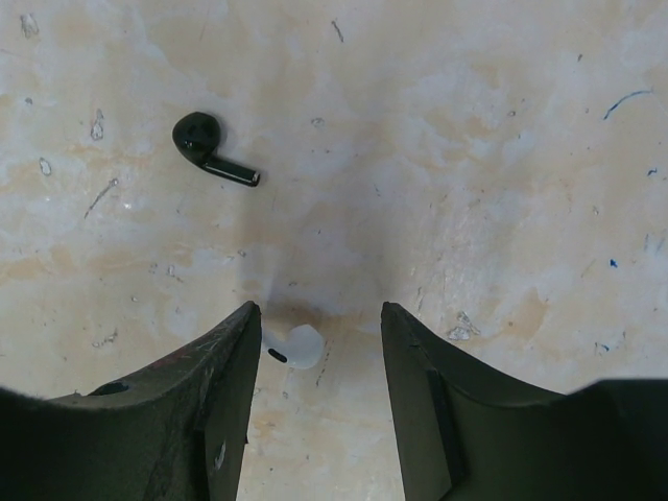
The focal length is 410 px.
1. Let me know if the white earbud at pixel (300, 352) or the black earbud at pixel (198, 138) is nearer to the fingertips.
Looks like the white earbud.
